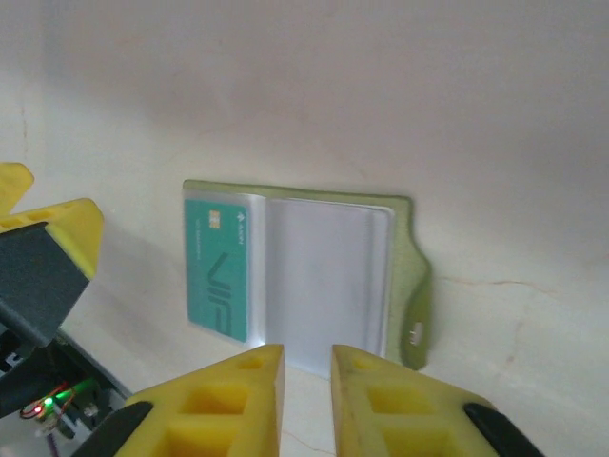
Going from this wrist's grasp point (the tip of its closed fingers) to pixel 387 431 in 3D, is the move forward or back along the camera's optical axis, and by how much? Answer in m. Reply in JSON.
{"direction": "back", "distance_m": 0.035}

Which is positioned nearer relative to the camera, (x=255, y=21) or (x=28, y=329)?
(x=28, y=329)

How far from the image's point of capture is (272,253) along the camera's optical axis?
0.694ft

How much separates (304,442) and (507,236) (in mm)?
177

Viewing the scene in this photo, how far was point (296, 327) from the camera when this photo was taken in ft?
0.701

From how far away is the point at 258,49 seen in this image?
20.8cm

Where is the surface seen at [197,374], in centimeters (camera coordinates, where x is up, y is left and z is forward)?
(-2.9, 2.1, 7.5)

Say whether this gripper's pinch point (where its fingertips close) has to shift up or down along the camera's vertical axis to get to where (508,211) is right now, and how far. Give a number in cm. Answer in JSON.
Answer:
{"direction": "up", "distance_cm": 4.1}

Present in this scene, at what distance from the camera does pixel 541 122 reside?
0.143 metres

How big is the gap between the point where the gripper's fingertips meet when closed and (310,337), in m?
0.120

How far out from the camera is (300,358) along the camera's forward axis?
0.714ft

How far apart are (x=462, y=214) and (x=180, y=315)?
8.56 inches

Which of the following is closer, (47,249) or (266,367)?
(266,367)

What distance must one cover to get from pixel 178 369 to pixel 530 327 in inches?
9.98

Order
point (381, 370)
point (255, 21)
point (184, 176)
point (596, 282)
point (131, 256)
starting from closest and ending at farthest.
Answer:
point (381, 370)
point (596, 282)
point (255, 21)
point (184, 176)
point (131, 256)

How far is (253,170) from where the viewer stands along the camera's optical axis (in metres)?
0.224

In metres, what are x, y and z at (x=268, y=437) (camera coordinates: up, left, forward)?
(-0.037, 0.006, 0.065)

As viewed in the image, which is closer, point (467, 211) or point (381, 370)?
point (381, 370)

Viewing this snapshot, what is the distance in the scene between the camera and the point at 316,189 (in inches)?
7.95

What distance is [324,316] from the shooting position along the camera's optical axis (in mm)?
203

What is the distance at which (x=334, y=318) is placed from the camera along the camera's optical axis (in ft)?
0.659

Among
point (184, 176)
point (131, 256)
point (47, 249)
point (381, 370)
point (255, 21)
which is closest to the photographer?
point (381, 370)

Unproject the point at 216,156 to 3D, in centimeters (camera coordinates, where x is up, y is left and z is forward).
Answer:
(4.6, 5.5, 23.9)

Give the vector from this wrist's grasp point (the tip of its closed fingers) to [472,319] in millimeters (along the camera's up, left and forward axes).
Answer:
(-8, -76, 75)

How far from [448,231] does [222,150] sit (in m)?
0.143

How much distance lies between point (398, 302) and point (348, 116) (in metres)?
0.095

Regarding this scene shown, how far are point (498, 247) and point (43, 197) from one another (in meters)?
0.416
